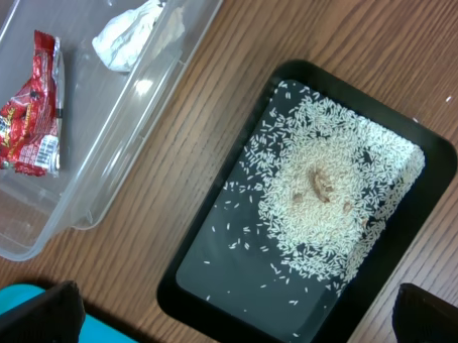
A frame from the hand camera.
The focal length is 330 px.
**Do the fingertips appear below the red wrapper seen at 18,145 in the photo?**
Yes.

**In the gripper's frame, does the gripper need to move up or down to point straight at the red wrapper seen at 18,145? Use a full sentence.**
To aim directly at the red wrapper seen at 18,145, the end effector must shift, in its own frame, down.

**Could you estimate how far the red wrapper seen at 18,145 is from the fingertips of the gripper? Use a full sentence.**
The separation between the fingertips and the red wrapper seen at 18,145 measures 30.1 cm.

